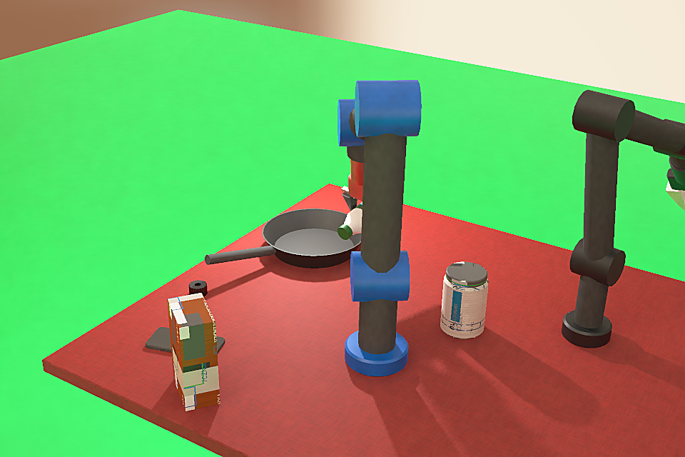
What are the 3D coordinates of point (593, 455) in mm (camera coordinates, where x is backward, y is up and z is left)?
(-1476, -371, -411)

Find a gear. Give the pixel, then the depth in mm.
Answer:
(198, 287), 1890 mm

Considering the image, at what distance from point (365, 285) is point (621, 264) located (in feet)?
1.655

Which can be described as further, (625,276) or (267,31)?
(267,31)

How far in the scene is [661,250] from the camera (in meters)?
3.986

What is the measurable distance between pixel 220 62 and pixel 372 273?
16.722ft

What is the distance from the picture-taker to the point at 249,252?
1.966 meters

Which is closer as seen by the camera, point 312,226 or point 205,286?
point 205,286

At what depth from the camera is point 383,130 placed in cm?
144.0

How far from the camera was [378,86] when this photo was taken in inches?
56.34

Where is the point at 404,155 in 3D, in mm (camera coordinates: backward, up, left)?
(-1491, 121, -103)

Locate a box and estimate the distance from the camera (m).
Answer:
(194, 350), 1.512 m

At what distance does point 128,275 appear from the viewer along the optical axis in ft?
12.192

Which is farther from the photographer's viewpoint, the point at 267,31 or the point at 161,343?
the point at 267,31

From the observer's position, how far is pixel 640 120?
159.5 cm

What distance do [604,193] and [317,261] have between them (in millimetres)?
671

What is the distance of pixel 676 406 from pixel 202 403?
834 mm

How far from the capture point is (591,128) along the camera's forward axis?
4.962 ft

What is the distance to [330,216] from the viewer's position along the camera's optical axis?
2.178 meters
